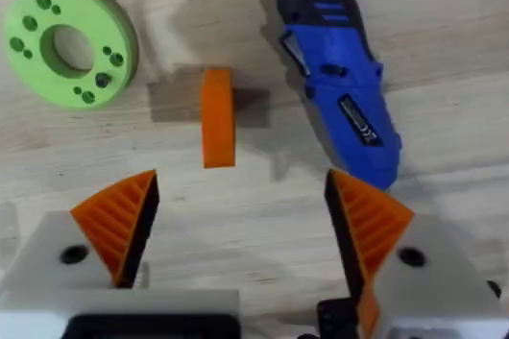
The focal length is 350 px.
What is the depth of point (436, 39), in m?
0.264
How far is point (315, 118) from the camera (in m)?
0.296
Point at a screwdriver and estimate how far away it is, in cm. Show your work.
Location: (344, 89)
Edge pixels: (308, 99), (381, 71)
Span in pixels = sqrt((381 - 308)**2 + (99 - 71)**2) = 78 px
Physical span ~ 5.4 cm
Distance from the camera = focal length * physical span / span in pixels = 350 * 5.4 / 78 = 24.2 cm
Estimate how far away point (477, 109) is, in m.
0.293
